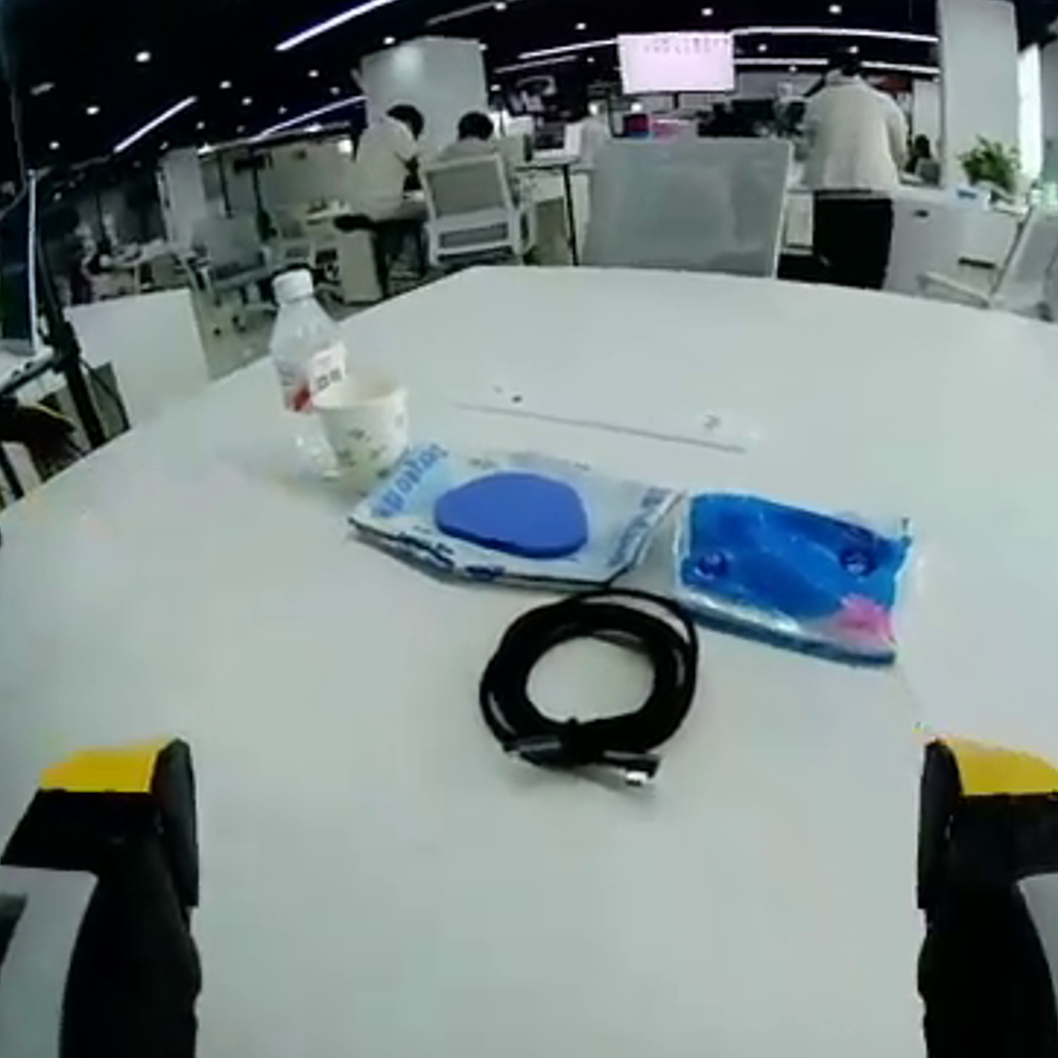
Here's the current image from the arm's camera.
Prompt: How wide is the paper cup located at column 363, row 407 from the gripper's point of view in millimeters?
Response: 65 mm

